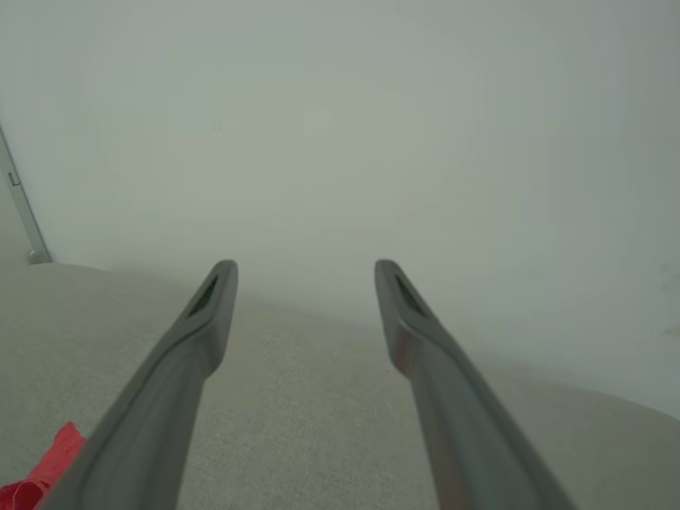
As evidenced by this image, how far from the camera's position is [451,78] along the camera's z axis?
482mm

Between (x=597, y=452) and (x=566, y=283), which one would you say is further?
(x=566, y=283)

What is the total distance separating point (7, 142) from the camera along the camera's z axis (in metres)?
0.80

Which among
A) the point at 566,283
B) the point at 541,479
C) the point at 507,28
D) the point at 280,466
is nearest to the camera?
the point at 541,479

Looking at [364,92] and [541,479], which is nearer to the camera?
[541,479]

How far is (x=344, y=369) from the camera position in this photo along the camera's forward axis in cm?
43.3

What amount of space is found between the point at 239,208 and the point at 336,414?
0.44m

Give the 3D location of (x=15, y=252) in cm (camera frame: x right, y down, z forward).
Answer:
(-92.7, -0.7, 87.4)

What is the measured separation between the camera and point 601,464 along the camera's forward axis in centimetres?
35.7

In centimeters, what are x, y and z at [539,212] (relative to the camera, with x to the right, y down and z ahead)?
(28.2, -6.1, 52.4)

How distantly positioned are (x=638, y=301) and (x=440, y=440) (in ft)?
2.05

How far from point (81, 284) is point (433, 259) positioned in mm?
616

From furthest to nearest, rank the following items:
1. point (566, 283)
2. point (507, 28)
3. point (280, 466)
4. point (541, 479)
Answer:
point (566, 283) > point (507, 28) > point (280, 466) > point (541, 479)

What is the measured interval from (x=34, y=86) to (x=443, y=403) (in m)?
1.03

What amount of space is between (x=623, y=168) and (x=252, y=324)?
53.8 cm

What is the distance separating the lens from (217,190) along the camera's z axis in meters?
0.66

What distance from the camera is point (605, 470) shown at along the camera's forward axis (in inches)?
13.83

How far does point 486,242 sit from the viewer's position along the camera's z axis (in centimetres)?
56.2

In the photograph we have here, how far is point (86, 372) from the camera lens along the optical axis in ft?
1.25

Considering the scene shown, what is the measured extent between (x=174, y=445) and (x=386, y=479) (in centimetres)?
31.0

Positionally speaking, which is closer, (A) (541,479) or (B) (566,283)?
(A) (541,479)

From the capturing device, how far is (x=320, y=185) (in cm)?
59.9

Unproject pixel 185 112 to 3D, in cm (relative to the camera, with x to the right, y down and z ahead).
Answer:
(-28.9, -26.7, 61.3)
